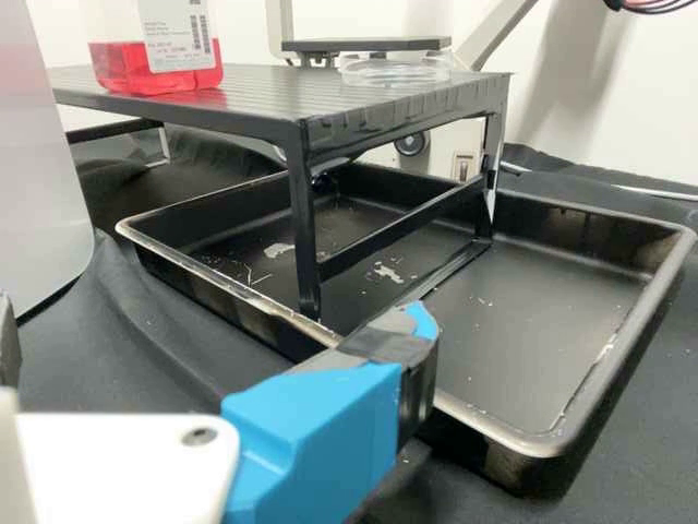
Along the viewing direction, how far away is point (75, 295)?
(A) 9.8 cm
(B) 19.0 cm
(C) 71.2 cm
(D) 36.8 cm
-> D
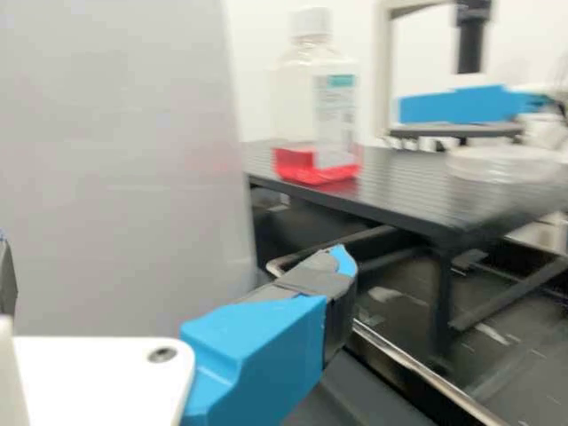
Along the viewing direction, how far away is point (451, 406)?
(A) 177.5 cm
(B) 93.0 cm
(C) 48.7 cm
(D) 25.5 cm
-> D
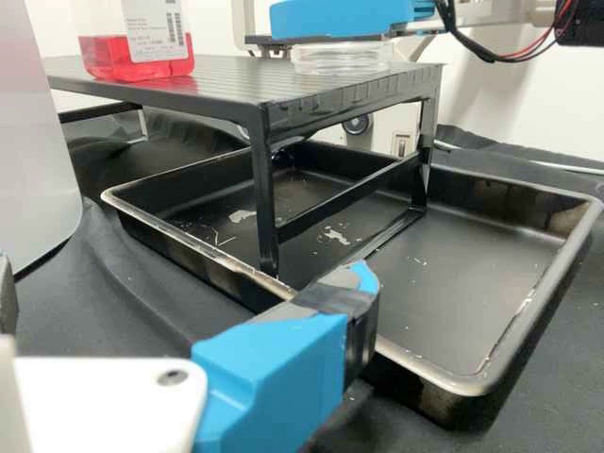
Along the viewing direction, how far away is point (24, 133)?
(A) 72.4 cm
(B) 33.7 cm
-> B
